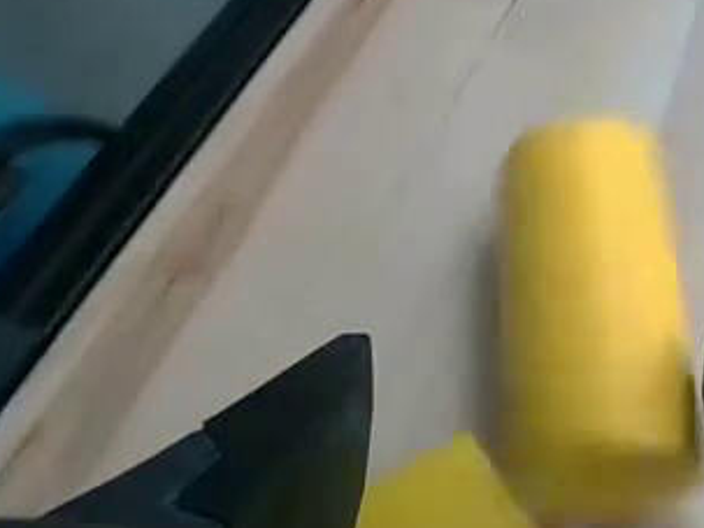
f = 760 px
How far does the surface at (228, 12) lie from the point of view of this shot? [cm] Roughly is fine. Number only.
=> 21
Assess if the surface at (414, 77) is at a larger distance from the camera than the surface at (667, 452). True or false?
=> true
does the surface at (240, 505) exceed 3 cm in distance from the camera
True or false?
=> true
